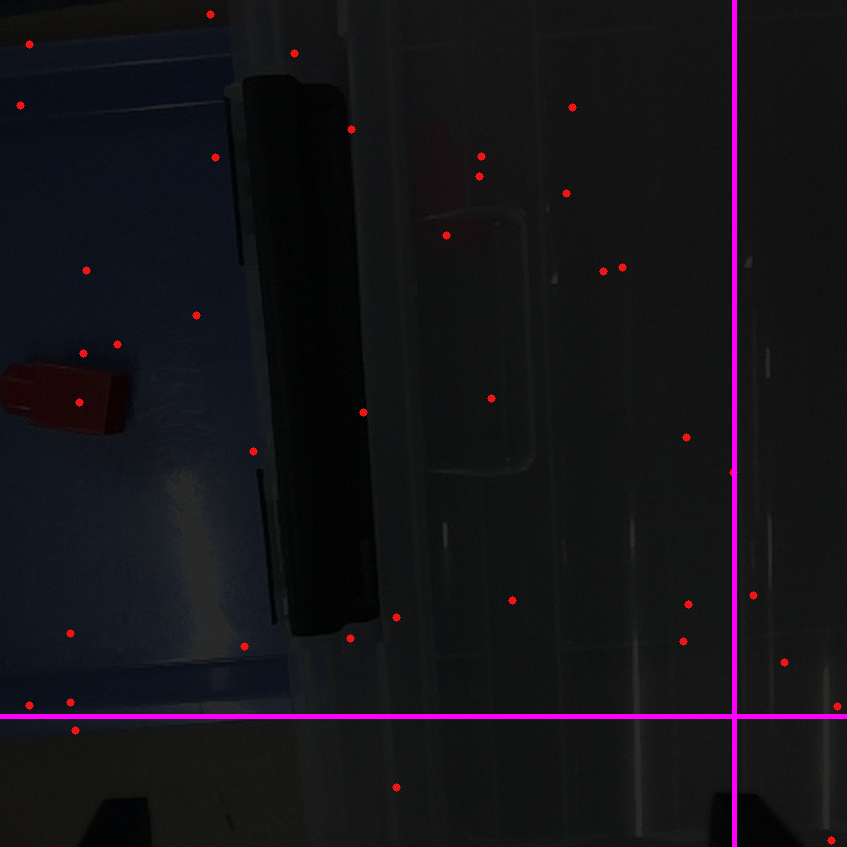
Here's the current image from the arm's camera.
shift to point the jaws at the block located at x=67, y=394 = 154 mm left, then 67 mm up
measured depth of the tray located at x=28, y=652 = 477 mm
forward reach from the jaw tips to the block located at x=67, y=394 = 282 mm
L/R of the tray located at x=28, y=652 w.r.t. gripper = left
